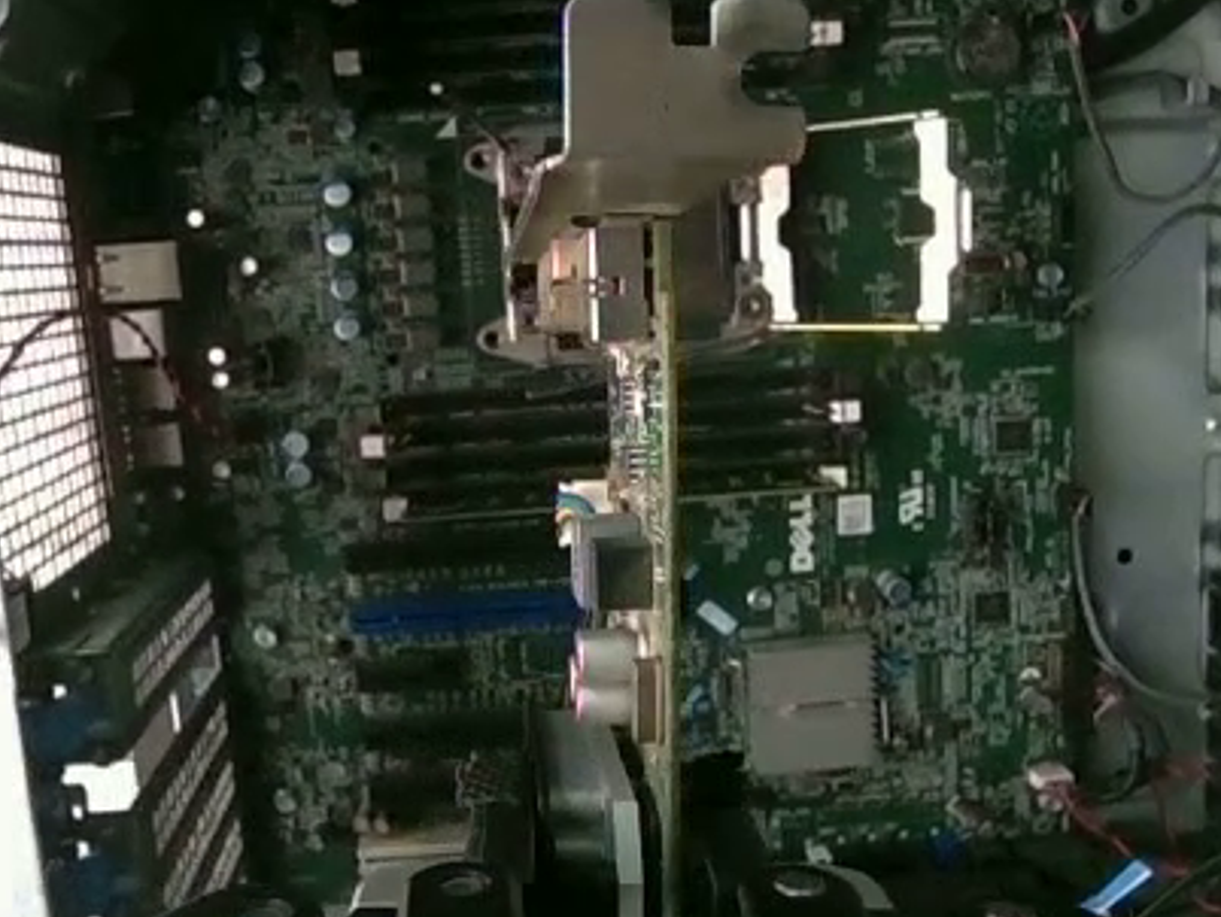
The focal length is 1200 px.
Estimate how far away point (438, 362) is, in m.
0.384
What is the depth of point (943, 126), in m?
0.329
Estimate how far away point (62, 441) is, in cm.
32.1
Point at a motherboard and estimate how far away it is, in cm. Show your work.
Pixel: (867, 384)
Edges: (203, 436), (1066, 374)
Span in pixels = √((1066 − 203)² + (436 − 374)²) = 865 px
Actual span ≈ 28.2 cm
Distance = focal length × actual span / span in pixels = 1200 × 28.2 / 865 = 39.1 cm
